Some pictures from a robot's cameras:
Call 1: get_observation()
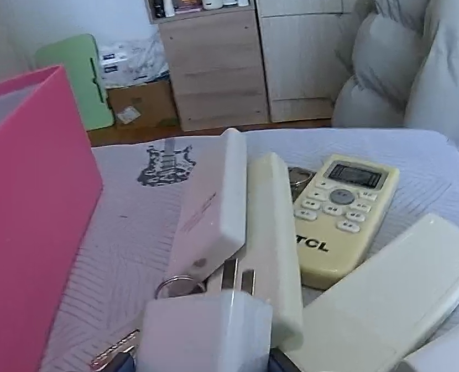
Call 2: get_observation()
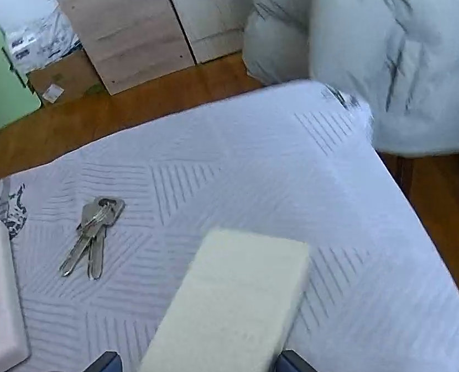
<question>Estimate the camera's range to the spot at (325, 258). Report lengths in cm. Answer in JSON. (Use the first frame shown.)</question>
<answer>{"result_cm": 20.8}</answer>
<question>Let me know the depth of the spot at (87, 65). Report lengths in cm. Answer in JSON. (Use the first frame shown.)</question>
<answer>{"result_cm": 216.5}</answer>
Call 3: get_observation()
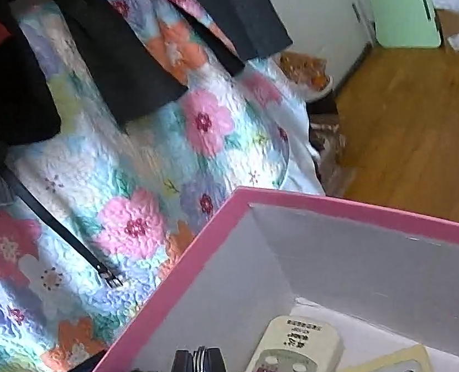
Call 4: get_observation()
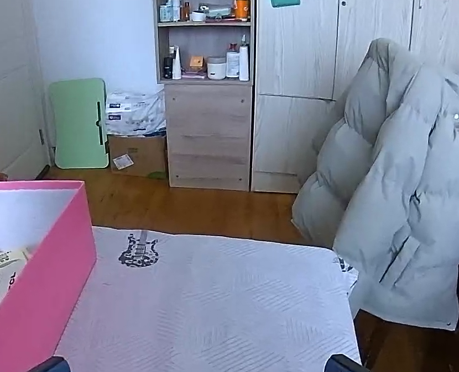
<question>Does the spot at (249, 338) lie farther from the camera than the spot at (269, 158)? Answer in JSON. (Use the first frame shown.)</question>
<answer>{"result": false}</answer>
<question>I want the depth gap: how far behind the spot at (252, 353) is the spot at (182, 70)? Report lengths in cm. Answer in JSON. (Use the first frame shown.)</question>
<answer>{"result_cm": 179.9}</answer>
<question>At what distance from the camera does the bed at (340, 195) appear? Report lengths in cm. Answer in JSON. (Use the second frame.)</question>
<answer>{"result_cm": 20.5}</answer>
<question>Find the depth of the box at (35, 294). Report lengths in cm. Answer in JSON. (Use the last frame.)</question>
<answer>{"result_cm": 32.4}</answer>
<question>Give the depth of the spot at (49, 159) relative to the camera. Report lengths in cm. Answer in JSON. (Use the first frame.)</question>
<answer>{"result_cm": 23.3}</answer>
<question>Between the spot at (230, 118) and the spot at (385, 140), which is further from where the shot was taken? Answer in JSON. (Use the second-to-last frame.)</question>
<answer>{"result": "spot at (385, 140)"}</answer>
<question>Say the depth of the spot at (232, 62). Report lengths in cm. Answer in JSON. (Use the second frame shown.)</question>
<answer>{"result_cm": 185.3}</answer>
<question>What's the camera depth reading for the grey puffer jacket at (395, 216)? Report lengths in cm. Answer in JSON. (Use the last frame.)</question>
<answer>{"result_cm": 79.5}</answer>
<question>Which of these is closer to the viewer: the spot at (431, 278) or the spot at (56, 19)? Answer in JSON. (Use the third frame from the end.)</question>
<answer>{"result": "spot at (431, 278)"}</answer>
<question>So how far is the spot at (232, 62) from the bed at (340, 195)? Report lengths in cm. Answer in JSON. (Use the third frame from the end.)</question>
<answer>{"result_cm": 174.7}</answer>
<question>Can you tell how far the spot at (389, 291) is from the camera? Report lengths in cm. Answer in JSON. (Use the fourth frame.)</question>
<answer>{"result_cm": 88.8}</answer>
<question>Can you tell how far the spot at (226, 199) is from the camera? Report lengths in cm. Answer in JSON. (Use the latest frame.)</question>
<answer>{"result_cm": 216.0}</answer>
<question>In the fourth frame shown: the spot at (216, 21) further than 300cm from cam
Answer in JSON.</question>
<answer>{"result": false}</answer>
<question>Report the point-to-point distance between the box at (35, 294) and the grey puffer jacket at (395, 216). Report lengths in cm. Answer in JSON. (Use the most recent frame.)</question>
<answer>{"result_cm": 69.6}</answer>
